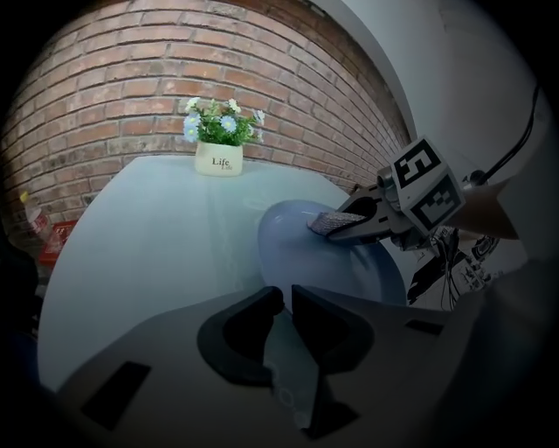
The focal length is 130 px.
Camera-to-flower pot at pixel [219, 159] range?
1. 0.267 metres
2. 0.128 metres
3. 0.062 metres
1
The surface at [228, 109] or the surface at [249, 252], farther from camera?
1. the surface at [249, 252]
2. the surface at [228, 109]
2
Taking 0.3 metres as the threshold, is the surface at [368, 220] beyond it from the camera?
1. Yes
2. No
2
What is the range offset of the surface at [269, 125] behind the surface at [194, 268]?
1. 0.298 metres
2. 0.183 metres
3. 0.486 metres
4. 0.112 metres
1
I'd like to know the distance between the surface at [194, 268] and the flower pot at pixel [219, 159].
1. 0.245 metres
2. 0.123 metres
1
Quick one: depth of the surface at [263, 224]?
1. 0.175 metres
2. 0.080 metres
1
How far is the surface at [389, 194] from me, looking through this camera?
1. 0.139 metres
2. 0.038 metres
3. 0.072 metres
1
